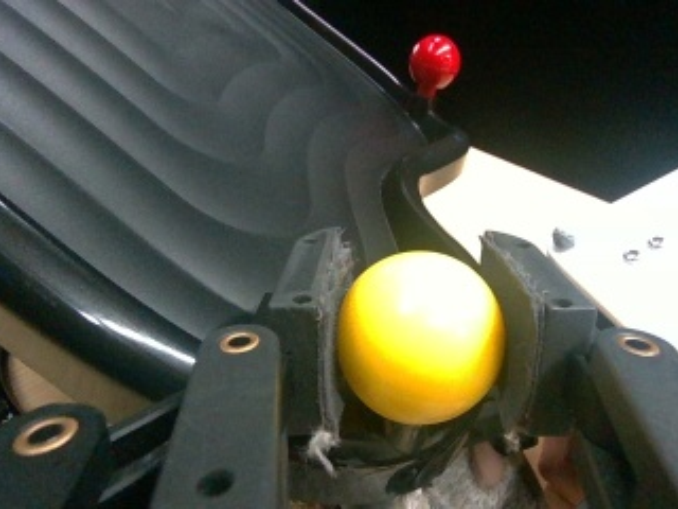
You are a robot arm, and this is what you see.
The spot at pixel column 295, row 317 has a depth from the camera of 3.0 in.
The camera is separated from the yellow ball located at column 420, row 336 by 3.2 in.
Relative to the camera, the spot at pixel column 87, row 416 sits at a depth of 2.4 in.
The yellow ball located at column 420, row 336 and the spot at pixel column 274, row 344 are 1.1 in apart.
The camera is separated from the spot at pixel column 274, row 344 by 2.8 in.
